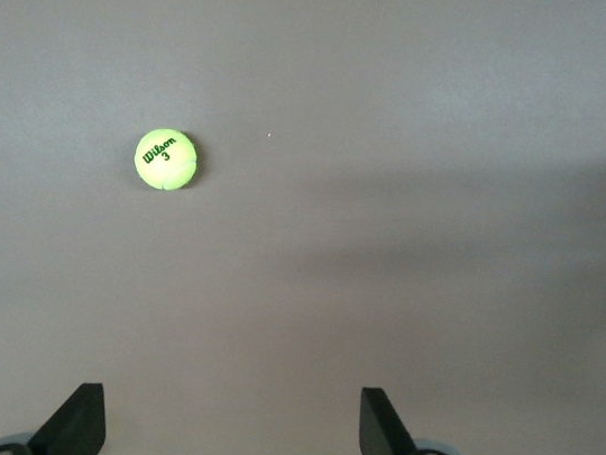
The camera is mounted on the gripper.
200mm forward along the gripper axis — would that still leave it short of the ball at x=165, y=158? yes
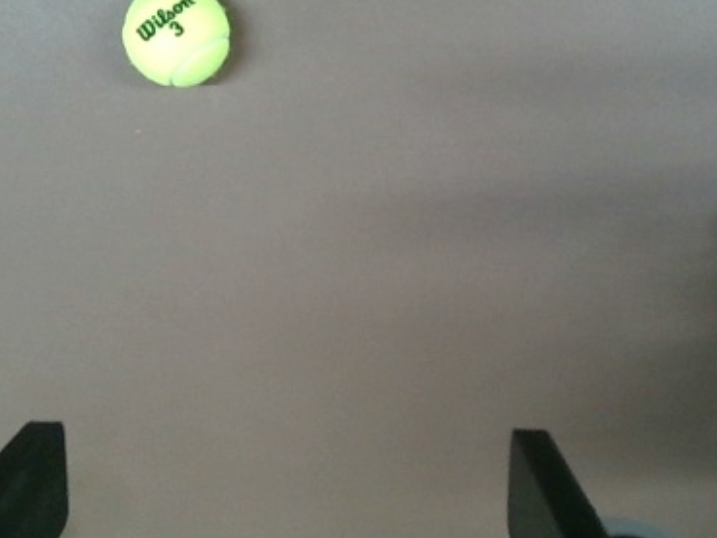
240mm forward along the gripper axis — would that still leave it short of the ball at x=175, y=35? yes
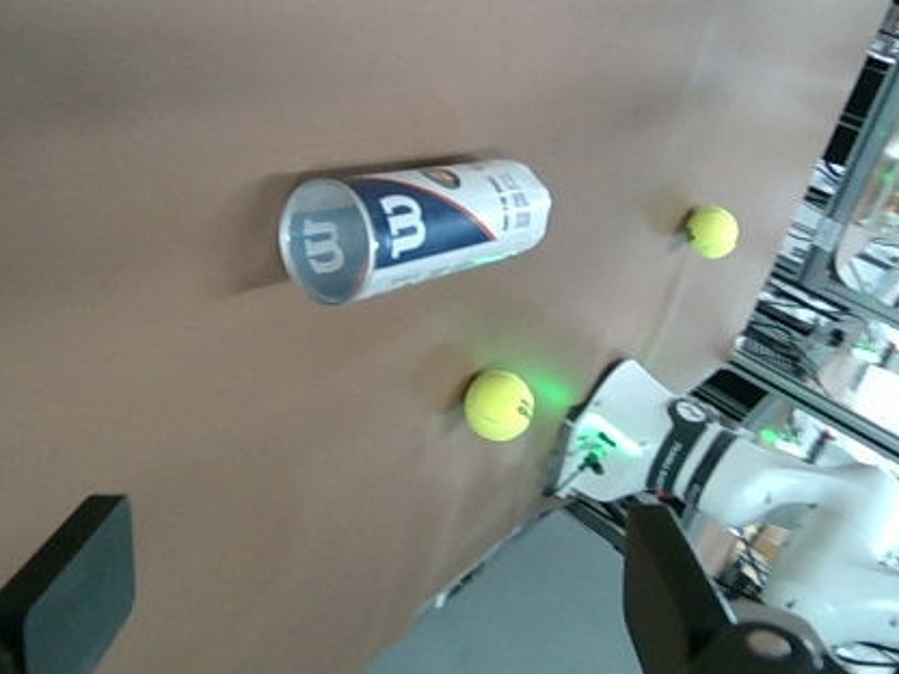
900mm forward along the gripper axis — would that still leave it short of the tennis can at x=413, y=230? no
